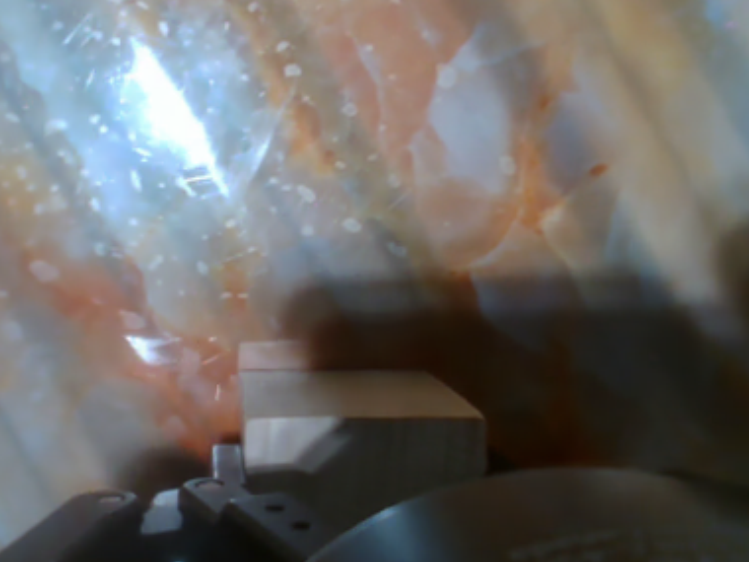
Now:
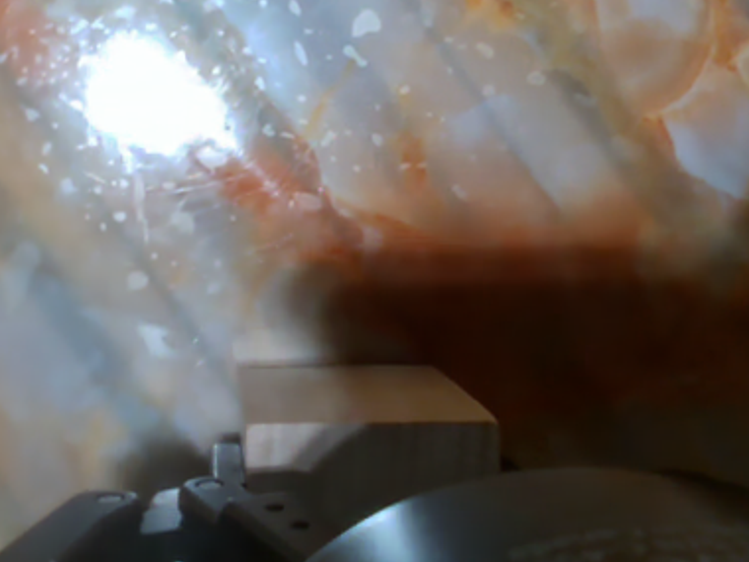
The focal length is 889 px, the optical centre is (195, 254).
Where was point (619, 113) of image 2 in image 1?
[429, 263]
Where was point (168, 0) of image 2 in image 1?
[13, 118]
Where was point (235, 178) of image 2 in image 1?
[65, 292]
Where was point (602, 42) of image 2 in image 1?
[417, 195]
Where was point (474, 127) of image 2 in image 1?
[293, 264]
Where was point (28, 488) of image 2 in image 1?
out of view
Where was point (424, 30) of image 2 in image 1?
[252, 169]
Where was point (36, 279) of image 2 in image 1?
out of view
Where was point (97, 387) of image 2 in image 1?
out of view
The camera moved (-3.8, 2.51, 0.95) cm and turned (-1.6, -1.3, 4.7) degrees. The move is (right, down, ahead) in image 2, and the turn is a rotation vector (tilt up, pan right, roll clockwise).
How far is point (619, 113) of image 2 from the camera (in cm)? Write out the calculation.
Same point in image 1: (429, 263)
Lens distortion: small
Corrected for the turn = (429, 263) rotated by (1.6, 1.3, -4.7) degrees = (450, 218)
Parallax in x = 450 − 619 = -169 px
Pixels from centre = 450 − 195 = 255 px
Depth = (focal length × move right − pixels from centre × move ahead) / parallax = (889 × (-3.8) − 255 × 0.95) / (-169) = (-3378.2 − 242.25) / (-169) = -3620.45 / (-169) = 21.4 cm
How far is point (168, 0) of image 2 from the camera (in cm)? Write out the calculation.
Same point in image 1: (13, 118)
Lens distortion: small
Corrected for the turn = (13, 118) rotated by (1.6, 1.3, -4.7) degrees = (22, 108)
Parallax in x = 22 − 168 = -146 px
Pixels from centre = 22 − 195 = -173 px
Depth = (focal length × move right − pixels from centre × move ahead) / parallax = (889 × (-3.8) − (-173) × 0.95) / (-146) = (-3378.2 − (-164.35)) / (-146) = -3213.85 / (-146) = 22.0 cm
